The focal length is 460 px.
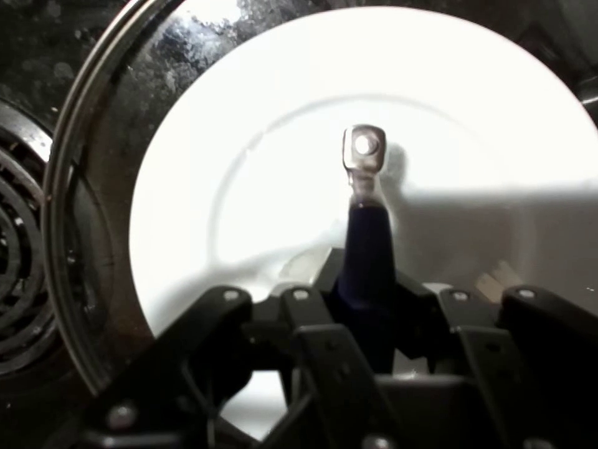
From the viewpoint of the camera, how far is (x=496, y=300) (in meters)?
0.229

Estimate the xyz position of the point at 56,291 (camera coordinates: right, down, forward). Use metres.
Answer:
(-0.132, 0.037, 0.239)

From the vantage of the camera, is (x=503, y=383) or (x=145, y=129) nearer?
(x=503, y=383)

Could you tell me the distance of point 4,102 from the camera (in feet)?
0.747

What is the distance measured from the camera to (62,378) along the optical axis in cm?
26.8

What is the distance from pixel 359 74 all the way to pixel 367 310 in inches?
4.56

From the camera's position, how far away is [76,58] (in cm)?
22.2

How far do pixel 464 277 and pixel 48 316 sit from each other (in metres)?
0.222

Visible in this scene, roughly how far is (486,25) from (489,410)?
179 millimetres

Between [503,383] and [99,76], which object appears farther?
[99,76]

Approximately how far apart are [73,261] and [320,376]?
203 millimetres

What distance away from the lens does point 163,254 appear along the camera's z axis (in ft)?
0.741

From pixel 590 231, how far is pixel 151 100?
0.213m

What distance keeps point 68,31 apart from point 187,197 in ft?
0.337

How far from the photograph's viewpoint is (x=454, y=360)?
0.100 meters

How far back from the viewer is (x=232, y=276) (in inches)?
9.17

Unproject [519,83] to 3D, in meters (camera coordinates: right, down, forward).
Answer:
(0.092, -0.059, 0.200)

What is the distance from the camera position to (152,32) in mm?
216

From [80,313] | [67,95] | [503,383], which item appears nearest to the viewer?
[503,383]

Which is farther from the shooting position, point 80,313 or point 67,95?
point 80,313

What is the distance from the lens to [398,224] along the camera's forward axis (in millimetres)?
223

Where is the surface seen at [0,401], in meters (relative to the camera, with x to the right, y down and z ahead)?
(-0.189, 0.113, 0.276)

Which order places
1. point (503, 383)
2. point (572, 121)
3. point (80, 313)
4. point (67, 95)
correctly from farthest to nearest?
point (80, 313) → point (67, 95) → point (572, 121) → point (503, 383)
